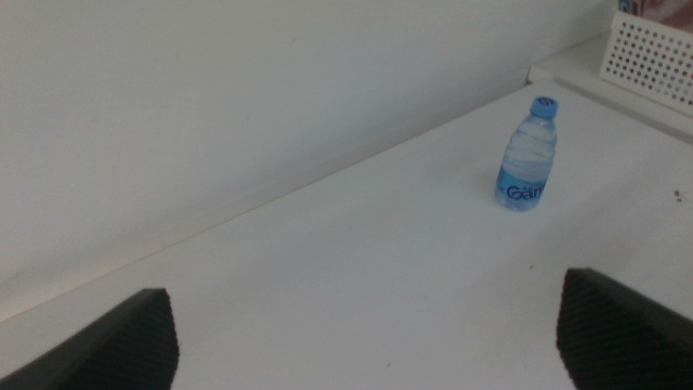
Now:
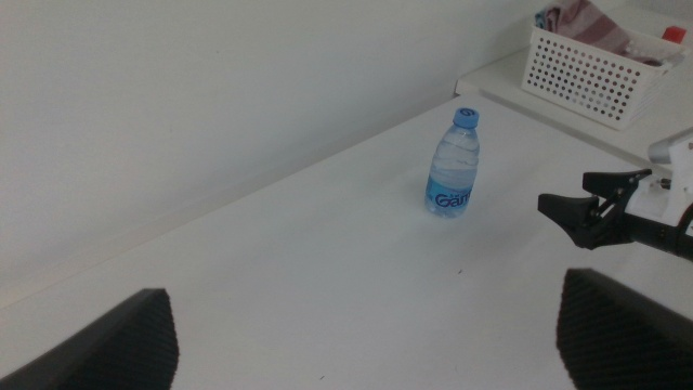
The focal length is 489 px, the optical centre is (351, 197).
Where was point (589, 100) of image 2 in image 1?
[675, 89]
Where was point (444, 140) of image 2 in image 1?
[519, 130]
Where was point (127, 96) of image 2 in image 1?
[207, 84]
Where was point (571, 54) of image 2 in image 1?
[657, 40]
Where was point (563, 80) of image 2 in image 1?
[646, 68]
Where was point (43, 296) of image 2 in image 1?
[129, 272]
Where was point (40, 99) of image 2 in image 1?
[130, 86]
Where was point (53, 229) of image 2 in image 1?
[138, 209]
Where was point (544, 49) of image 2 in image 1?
[626, 34]
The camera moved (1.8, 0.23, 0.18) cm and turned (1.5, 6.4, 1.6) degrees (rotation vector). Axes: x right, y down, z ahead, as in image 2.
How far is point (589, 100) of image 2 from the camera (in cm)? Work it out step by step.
Same point in image 1: (675, 89)
Lens distortion: small
Corrected for the turn = (675, 89) rotated by (-1.5, -6.4, -1.6) degrees = (597, 101)
Disparity in x = 597 - 589 = 8 px, too small to triangulate
Depth ~ 91.9 cm
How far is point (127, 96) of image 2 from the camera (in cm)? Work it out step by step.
Same point in image 1: (207, 84)
Lens distortion: small
Corrected for the turn = (207, 84) rotated by (-1.5, -6.4, -1.6) degrees = (143, 98)
Disparity in x = 143 - 127 = 16 px
Pixels from centre = 143 - 351 = -208 px
Depth = (focal length * move right - pixels from centre * move ahead) / disparity = (489 * 1.8 - (-208) * 0.18) / 16 = (880.2 - (-37.44)) / 16 = 917.64 / 16 = 57.4 cm
